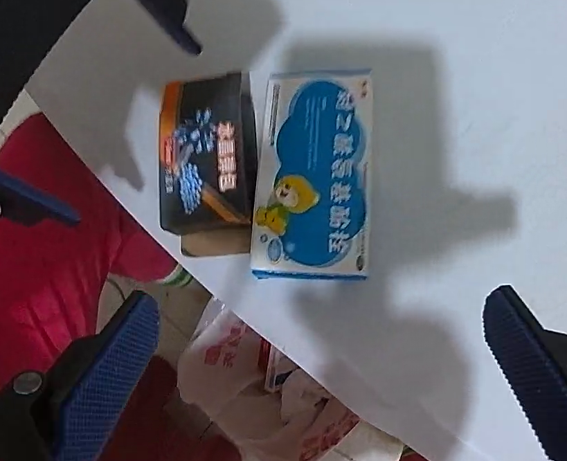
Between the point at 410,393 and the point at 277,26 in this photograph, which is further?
the point at 277,26

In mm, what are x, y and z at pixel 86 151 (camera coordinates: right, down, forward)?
(-140, -52, 274)

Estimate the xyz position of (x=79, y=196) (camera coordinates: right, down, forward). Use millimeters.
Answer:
(-220, -31, 420)

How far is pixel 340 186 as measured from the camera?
21.2 cm

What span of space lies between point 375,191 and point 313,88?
0.066 meters

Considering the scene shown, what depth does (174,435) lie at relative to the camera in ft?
2.047

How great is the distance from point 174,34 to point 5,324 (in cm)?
29.3

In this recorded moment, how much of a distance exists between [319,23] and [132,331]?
0.228m

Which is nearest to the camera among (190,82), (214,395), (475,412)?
(475,412)

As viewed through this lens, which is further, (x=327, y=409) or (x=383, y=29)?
(x=327, y=409)

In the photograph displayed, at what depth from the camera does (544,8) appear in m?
0.225

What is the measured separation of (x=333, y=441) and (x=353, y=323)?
35.1 cm

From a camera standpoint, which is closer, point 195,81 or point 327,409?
point 195,81

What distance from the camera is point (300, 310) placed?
23.1 cm

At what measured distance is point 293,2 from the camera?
25.9 cm

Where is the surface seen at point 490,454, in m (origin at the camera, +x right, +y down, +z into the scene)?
(0.113, 0.133, 0.199)

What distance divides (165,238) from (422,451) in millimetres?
196

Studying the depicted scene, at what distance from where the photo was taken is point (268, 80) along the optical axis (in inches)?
9.02

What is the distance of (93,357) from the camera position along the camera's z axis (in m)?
0.087

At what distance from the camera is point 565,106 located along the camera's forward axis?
215mm

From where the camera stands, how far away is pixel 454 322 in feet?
0.702

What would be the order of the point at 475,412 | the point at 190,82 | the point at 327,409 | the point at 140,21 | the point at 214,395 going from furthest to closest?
the point at 327,409
the point at 214,395
the point at 140,21
the point at 190,82
the point at 475,412

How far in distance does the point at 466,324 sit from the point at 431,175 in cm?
8.6
